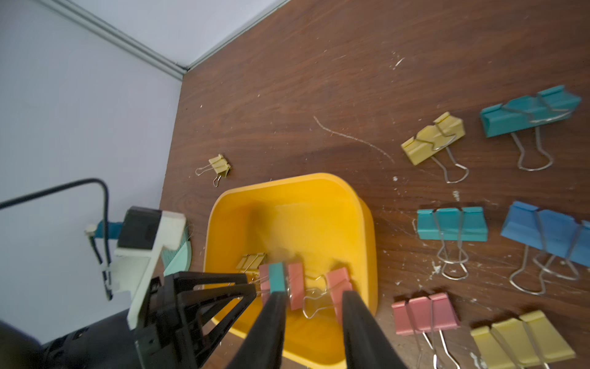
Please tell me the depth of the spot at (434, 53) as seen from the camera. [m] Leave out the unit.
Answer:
0.232
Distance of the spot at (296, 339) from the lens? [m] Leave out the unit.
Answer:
0.223
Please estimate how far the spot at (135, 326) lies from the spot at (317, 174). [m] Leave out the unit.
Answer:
0.191
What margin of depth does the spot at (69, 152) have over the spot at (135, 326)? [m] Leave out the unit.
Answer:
0.345
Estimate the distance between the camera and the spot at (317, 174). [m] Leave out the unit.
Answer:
0.212
